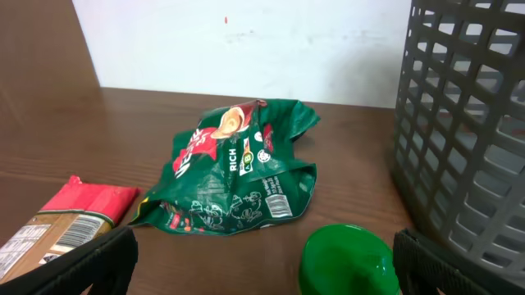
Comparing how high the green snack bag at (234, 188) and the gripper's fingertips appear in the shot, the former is higher.
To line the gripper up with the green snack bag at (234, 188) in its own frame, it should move 1.2 in to the left and 3.3 in down.
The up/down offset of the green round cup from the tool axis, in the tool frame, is 3.2 in down.
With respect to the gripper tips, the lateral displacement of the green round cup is 2.3 in to the right.
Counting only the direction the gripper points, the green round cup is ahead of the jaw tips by 2.2 in.
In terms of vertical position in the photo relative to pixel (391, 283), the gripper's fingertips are further up.
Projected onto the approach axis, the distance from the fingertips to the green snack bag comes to 6.1 in.
